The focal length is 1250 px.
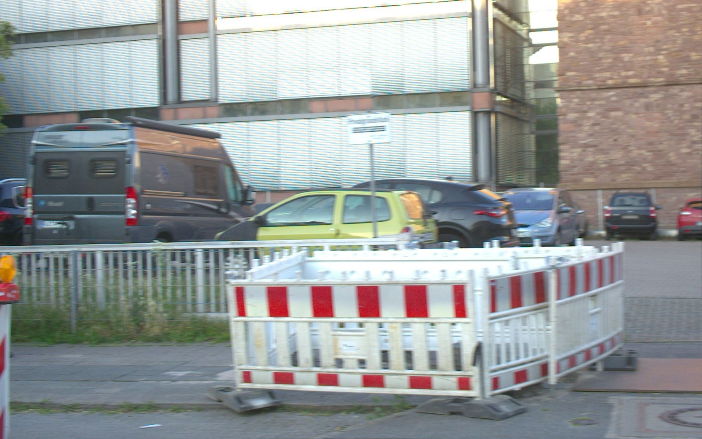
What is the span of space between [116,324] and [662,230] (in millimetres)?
29163

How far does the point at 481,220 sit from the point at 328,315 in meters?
10.5

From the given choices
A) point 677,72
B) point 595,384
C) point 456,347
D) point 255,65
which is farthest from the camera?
point 255,65

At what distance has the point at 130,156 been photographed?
771 inches

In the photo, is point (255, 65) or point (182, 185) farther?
point (255, 65)

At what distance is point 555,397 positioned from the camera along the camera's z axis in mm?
10245

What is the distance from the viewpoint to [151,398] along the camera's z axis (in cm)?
1114

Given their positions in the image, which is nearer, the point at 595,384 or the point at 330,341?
the point at 595,384

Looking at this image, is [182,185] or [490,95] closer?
[182,185]

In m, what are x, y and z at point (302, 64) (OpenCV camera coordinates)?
(-1.97, -6.37, 53.44)

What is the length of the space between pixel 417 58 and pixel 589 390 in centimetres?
4211

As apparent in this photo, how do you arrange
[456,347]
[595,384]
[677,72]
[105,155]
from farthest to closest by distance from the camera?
[677,72], [105,155], [456,347], [595,384]

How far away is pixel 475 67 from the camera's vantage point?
51.0 metres

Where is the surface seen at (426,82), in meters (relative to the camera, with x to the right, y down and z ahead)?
(3.21, -5.42, 51.65)

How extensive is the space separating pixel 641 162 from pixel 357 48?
12.6 meters

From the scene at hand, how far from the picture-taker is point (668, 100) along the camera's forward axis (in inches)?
1924

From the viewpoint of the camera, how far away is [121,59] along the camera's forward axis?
56.3 meters

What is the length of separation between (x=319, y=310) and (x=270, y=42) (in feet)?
147

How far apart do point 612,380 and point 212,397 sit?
3.52m

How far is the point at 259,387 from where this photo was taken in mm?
10259

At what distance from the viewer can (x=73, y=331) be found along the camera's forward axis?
15.1 m

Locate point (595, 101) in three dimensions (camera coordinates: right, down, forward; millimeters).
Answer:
(9798, -4463, 49811)

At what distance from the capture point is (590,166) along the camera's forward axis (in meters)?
49.9
